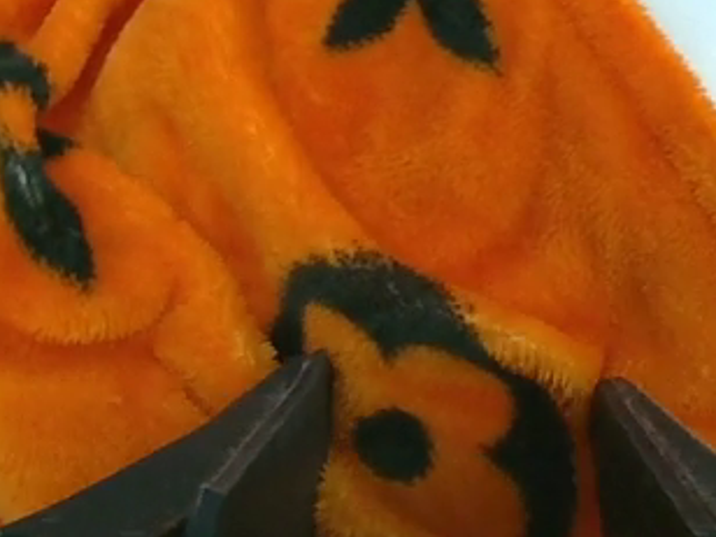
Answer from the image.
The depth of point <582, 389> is 5.4 in.
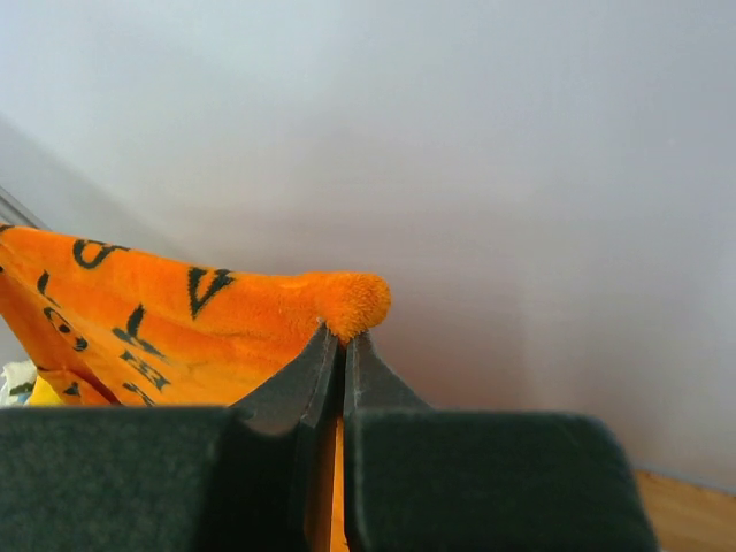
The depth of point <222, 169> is 14.8 in.
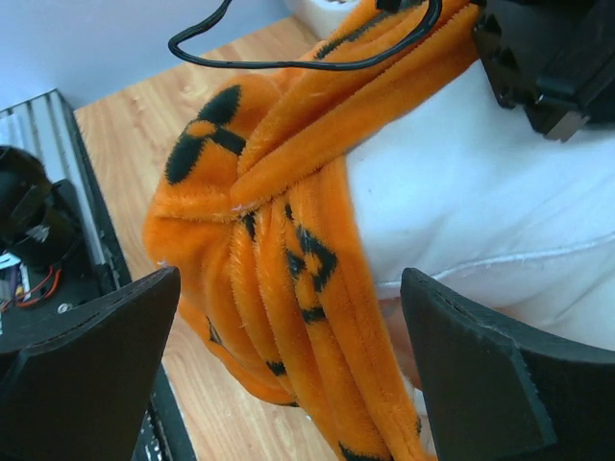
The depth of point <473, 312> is 3.8 in.
